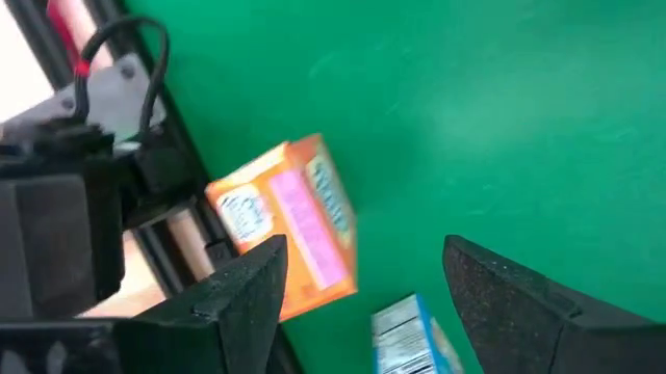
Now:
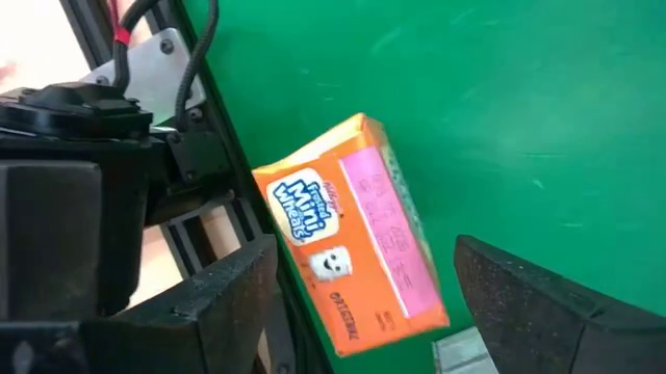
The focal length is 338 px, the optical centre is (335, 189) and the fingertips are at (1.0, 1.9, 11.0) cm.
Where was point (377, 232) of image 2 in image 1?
[300, 229]
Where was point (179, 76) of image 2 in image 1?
[140, 99]
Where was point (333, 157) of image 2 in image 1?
[264, 178]
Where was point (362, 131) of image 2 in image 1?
[286, 157]
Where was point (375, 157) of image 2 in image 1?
[296, 176]
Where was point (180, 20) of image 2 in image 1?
[138, 46]
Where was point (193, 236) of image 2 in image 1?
[161, 237]
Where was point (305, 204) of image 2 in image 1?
[245, 211]
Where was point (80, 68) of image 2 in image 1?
[44, 90]
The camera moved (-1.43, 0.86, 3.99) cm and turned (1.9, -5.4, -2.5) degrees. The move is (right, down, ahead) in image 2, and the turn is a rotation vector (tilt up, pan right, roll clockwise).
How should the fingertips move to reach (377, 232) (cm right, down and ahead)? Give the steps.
Same point in image 1: (300, 229)
Lens distortion: small
With the camera's turn undone = (300, 229) rotated by (-1.9, 5.4, 2.5) degrees = (330, 239)
Parallax in x = 330 − 377 = -47 px
Pixels from centre = 330 − 335 = -5 px
Depth = (focal length × move right − pixels from centre × move ahead) / parallax = (338 × (-1.43) − (-5) × 3.99) / (-47) = (-483.34 − (-19.95)) / (-47) = -463.39 / (-47) = 9.9 cm
Right of the camera = (x − centre x) × depth / focal length = (377 − 335) × 9.9 / 338 = 1.2 cm
Down from the camera = (y − centre y) × depth / focal length = (232 − 189) × 9.9 / 338 = 1.3 cm
From the fingertips = (right, down, depth) − fingertips = (1.2, 1.3, 9.9) − (1.0, 1.9, 11.0) = (0.2, -0.6, -1.1) cm
Between the fingers? maybe
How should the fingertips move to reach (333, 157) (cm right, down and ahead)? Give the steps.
Same point in image 1: (264, 178)
Lens distortion: small
With the camera's turn undone = (264, 178) rotated by (-1.9, 5.4, 2.5) degrees = (297, 187)
Parallax in x = 297 − 333 = -36 px
Pixels from centre = 297 − 335 = -38 px
Depth = (focal length × move right − pixels from centre × move ahead) / parallax = (338 × (-1.43) − (-38) × 3.99) / (-36) = (-483.34 − (-151.62)) / (-36) = -331.72 / (-36) = 9.2 cm
Right of the camera = (x − centre x) × depth / focal length = (333 − 335) × 9.2 / 338 = -0.1 cm
Down from the camera = (y − centre y) × depth / focal length = (157 − 189) × 9.2 / 338 = -0.9 cm
From the fingertips = (right, down, depth) − fingertips = (-0.1, -0.9, 9.2) − (1.0, 1.9, 11.0) = (-1.1, -2.8, -1.8) cm
Between the fingers? no
